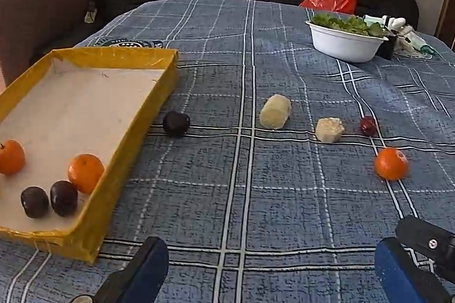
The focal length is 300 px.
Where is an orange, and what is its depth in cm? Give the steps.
Position in the image: (391, 163)
Endpoints: (391, 147), (391, 180)
Span in pixels = 180 - 147 = 33 px
True span ≈ 3.3 cm
Distance from the camera = focal length · true span / span in pixels = 300 · 3.3 / 33 = 30.0 cm
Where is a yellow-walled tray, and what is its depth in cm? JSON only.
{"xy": [107, 93], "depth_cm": 35.8}
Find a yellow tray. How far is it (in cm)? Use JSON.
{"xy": [78, 242], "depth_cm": 16.6}
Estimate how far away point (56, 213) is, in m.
0.206
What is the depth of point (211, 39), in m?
0.530
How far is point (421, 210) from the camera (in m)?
0.259
